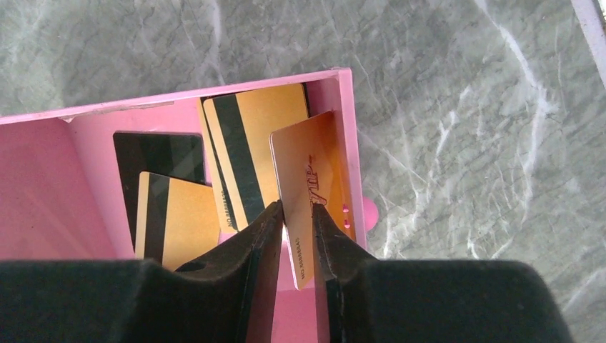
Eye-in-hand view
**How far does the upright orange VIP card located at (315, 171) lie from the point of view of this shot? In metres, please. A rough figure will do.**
0.15 m.

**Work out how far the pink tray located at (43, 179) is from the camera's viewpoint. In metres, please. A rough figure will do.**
0.17 m.

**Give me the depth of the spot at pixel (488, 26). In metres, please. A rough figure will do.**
0.16 m.

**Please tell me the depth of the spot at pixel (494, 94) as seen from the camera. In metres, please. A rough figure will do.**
0.17 m.

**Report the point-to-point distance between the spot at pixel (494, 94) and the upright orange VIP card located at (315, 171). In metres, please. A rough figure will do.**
0.11 m.

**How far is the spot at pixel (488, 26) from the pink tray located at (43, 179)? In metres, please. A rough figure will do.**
0.25 m.

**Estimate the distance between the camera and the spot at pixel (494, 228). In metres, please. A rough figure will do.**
0.20 m.

